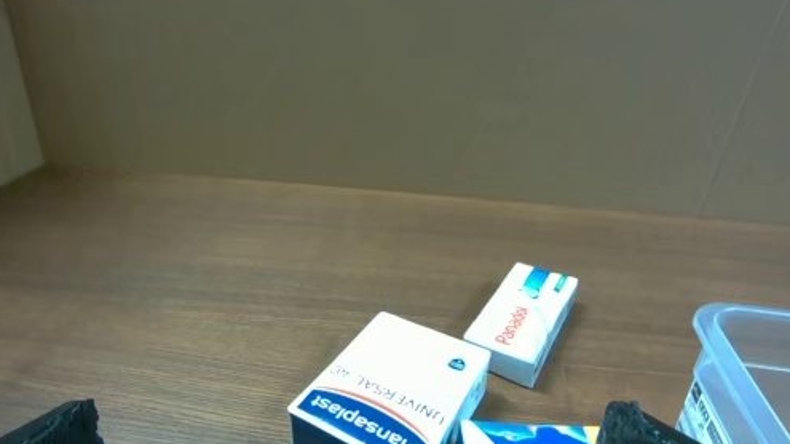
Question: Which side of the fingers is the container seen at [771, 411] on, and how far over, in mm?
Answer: right: 159 millimetres

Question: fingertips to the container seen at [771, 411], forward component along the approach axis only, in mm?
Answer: 76 millimetres

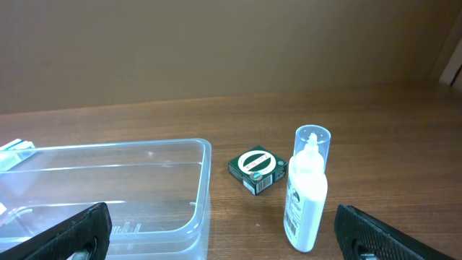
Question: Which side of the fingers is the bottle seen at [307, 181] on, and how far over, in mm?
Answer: right: 71 millimetres

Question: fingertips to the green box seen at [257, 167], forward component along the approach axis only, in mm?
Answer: 216 millimetres

